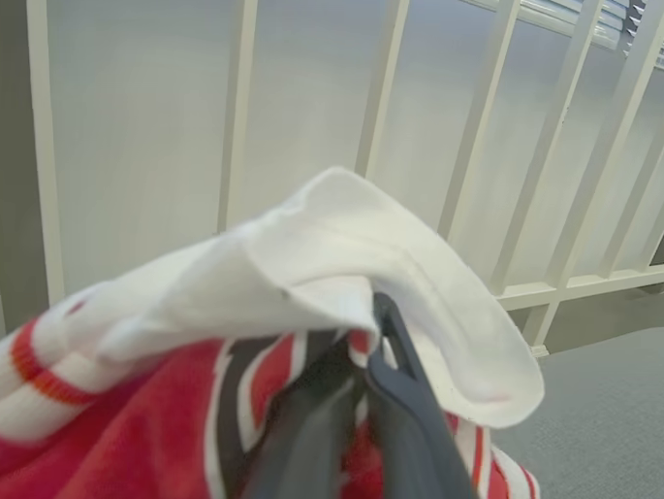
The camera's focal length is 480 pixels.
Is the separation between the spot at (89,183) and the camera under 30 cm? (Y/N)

N

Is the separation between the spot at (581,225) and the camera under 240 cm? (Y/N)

Y

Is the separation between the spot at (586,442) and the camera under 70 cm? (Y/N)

Y

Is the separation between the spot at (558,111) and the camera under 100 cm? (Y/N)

Y

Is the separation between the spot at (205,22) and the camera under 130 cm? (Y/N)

Y

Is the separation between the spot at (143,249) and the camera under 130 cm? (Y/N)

Y

